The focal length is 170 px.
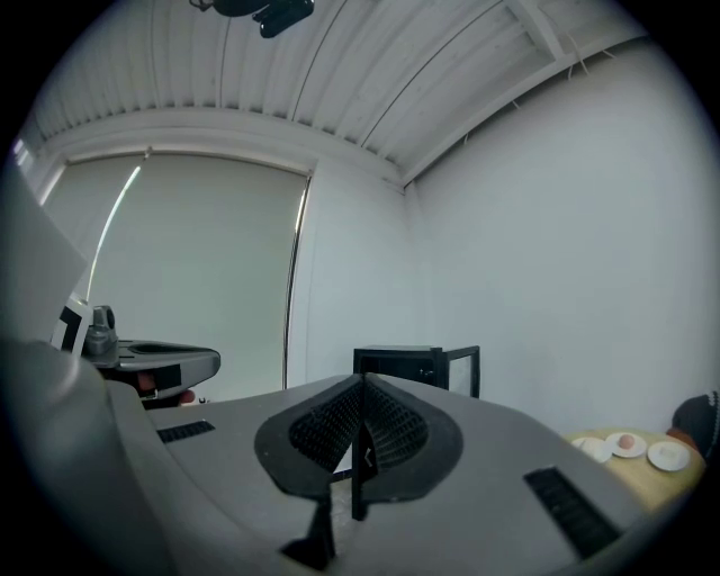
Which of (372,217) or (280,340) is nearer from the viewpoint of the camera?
(280,340)

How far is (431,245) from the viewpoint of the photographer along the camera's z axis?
5.061 ft

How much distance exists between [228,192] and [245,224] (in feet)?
1.180

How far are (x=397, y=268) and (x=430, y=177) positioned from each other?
3.713ft

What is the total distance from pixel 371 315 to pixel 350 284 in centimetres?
29.9

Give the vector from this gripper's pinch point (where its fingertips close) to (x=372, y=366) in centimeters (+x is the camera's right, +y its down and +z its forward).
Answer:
(6.4, 33.0, 69.2)

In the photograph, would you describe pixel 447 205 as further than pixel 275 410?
Yes

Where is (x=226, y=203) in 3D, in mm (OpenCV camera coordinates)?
(-1113, -711, 1098)

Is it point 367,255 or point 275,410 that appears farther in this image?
point 367,255

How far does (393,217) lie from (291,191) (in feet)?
3.419

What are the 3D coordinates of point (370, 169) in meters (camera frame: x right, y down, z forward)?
(0.103, -1.336, 1.666)

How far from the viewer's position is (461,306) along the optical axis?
1208 mm

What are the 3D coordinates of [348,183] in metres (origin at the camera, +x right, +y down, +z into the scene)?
(-0.129, -1.025, 1.501)

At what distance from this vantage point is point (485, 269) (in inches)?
42.22

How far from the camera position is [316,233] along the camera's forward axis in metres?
1.238

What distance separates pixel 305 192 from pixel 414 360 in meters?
1.653

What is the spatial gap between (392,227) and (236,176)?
5.133ft

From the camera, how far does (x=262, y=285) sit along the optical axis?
116.8 cm

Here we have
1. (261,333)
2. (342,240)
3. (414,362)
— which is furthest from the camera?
(342,240)

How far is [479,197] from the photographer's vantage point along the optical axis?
3.695ft

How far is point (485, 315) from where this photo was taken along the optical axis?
1.036m

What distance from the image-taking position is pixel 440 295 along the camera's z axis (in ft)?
4.560

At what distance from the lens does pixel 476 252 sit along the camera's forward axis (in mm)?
1147

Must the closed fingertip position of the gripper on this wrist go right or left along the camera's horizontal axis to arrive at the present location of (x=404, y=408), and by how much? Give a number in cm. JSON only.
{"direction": "right", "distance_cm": 2.7}

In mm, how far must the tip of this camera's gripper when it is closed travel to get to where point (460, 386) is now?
869

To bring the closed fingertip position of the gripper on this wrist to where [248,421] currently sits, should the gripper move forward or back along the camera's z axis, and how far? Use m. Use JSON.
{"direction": "back", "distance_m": 0.057}

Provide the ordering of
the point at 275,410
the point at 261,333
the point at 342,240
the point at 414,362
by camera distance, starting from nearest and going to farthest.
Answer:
the point at 275,410, the point at 414,362, the point at 261,333, the point at 342,240
